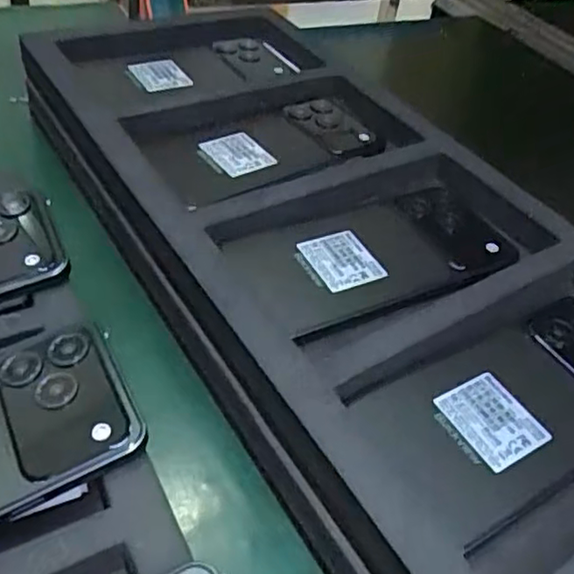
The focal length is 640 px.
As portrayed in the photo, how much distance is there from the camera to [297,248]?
35.1 centimetres

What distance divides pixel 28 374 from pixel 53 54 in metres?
0.270

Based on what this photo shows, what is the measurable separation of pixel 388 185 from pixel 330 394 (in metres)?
0.166

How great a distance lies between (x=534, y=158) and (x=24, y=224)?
57.9 cm

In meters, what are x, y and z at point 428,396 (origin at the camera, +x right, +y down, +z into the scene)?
(0.063, 0.049, 0.289)

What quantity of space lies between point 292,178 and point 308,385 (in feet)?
0.525

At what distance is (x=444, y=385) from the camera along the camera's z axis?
295 mm

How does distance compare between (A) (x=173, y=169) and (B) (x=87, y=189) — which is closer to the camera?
(A) (x=173, y=169)

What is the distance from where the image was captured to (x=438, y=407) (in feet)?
0.936

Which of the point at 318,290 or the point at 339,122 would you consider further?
the point at 339,122

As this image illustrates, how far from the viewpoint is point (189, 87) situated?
0.470 metres

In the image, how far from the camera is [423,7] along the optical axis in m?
0.909

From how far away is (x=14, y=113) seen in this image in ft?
1.675

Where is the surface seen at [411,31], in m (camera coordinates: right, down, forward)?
(0.161, -0.330, 0.809)

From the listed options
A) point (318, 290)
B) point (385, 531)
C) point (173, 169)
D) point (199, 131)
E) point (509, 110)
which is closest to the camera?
point (385, 531)

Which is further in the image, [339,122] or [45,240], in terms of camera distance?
[339,122]

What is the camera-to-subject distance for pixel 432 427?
277 mm

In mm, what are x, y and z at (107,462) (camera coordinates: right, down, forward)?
(-71, 69, 261)

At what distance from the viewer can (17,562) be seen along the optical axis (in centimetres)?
24.0

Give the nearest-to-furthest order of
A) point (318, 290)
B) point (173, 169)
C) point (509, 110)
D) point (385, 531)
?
point (385, 531), point (318, 290), point (173, 169), point (509, 110)

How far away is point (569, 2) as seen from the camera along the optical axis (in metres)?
0.962

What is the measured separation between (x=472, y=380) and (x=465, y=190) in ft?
0.470

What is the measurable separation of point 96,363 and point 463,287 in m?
0.183
